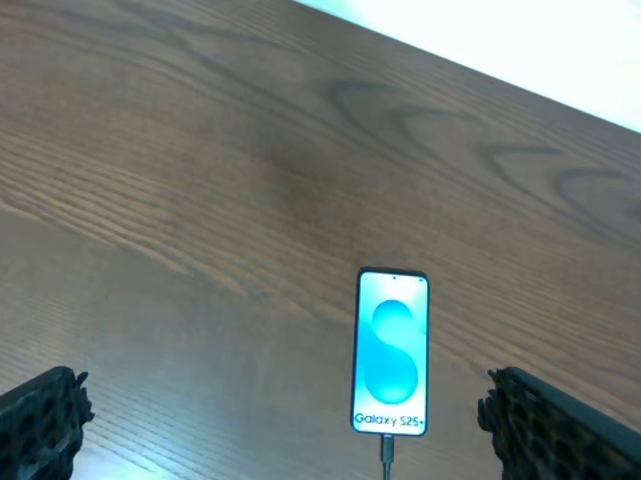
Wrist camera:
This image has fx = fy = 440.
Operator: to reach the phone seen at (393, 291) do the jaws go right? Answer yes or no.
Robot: Yes
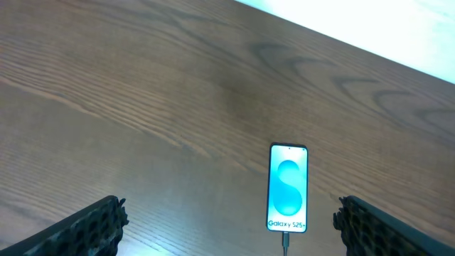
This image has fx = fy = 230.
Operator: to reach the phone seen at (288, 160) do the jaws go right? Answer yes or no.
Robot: Yes
